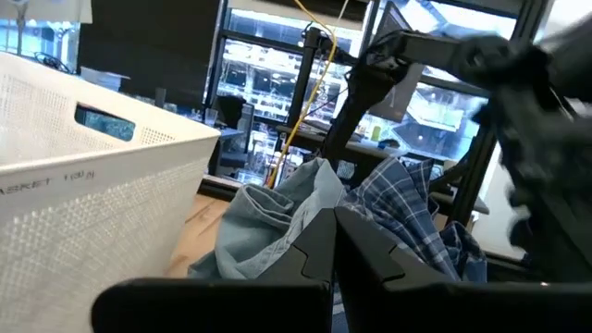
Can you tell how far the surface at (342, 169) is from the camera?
The camera's distance to the surface at (342, 169) comes out to 101.4 cm.
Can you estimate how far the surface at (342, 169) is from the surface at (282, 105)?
distance from the surface at (282, 105) to the surface at (342, 169) is roughly 234.5 cm
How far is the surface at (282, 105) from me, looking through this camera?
From the viewpoint of this photo, the surface at (282, 105) is 323.2 cm away.
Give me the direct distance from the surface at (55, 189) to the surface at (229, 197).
The distance of the surface at (55, 189) from the surface at (229, 197) is about 63.3 cm.
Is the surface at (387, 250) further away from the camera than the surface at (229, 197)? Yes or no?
No
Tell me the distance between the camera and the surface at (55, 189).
The depth of the surface at (55, 189) is 13.9 cm.
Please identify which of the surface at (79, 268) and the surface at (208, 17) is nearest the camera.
Depth-wise, of the surface at (79, 268) and the surface at (208, 17), the nearer is the surface at (79, 268).
